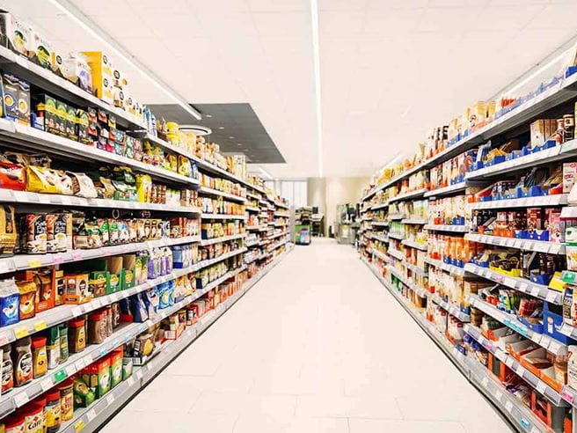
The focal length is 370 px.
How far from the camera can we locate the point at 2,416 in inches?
66.6

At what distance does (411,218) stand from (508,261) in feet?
9.72

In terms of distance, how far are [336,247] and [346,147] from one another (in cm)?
614

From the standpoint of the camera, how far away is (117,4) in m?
4.65

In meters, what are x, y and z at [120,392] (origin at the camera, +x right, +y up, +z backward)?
(-1.15, -1.21, -2.60)

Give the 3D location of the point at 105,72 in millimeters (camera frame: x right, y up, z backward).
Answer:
(-1260, 994, -2604)

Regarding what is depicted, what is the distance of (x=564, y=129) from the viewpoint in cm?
202

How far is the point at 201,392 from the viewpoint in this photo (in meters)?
2.88

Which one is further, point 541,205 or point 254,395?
point 254,395

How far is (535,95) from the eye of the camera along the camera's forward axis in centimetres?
228

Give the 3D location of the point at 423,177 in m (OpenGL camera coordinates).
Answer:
(1.79, 0.52, -4.92)

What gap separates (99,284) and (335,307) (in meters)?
3.82

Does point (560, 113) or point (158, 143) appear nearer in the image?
point (560, 113)

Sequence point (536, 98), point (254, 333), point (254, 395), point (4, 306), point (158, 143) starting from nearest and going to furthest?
point (4, 306), point (536, 98), point (254, 395), point (158, 143), point (254, 333)

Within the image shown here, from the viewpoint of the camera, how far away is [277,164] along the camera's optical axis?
18.3 m

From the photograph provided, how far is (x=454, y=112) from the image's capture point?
8.86m

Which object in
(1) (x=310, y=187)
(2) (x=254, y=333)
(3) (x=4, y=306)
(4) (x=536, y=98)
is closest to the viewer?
(3) (x=4, y=306)

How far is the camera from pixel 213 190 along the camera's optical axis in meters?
5.08

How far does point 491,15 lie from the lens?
477 cm

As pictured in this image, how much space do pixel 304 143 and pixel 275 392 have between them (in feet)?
36.7

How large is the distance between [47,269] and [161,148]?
1748 mm

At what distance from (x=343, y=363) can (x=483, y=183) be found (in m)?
2.06

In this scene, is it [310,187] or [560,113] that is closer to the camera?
[560,113]
